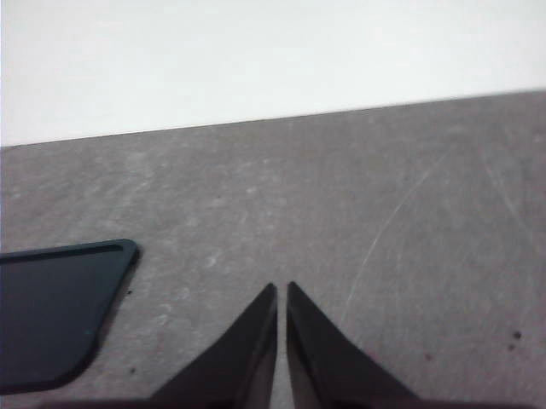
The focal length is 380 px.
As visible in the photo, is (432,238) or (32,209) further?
(32,209)

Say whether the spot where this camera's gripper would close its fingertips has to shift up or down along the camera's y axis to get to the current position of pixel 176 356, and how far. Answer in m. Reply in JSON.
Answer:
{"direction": "down", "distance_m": 0.079}

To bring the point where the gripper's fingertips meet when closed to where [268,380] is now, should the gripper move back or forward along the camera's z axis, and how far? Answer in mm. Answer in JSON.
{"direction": "back", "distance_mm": 23}

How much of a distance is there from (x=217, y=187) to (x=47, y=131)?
44.8 centimetres

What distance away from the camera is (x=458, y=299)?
292 millimetres

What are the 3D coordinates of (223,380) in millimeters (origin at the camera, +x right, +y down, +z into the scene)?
(-10, 33, 72)

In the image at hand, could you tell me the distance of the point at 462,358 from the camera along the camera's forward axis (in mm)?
249

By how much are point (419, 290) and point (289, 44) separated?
0.51m

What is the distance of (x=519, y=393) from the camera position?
0.22 metres

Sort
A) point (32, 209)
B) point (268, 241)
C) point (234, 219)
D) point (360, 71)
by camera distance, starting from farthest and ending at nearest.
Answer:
point (360, 71) → point (32, 209) → point (234, 219) → point (268, 241)

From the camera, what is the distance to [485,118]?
2.006ft

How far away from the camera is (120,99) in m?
0.71

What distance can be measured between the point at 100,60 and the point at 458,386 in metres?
0.71

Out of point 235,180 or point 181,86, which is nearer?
point 235,180

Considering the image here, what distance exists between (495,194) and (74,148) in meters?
0.66

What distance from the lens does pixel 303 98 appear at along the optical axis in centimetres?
70.9

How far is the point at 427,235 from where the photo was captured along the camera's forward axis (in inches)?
14.33

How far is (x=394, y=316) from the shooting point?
284mm

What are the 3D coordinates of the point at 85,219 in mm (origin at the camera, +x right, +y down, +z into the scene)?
(-231, 19, 460)

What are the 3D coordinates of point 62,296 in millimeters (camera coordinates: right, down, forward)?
(-190, 81, 338)

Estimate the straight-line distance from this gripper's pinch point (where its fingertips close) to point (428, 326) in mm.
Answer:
192

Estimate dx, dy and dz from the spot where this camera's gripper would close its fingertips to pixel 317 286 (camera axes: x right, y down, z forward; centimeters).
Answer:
(3.1, 4.0, 19.6)

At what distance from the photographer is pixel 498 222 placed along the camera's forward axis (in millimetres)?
370

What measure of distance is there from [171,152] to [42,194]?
19.1 cm

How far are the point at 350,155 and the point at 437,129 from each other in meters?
0.16

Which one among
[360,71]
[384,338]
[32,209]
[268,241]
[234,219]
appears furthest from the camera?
[360,71]
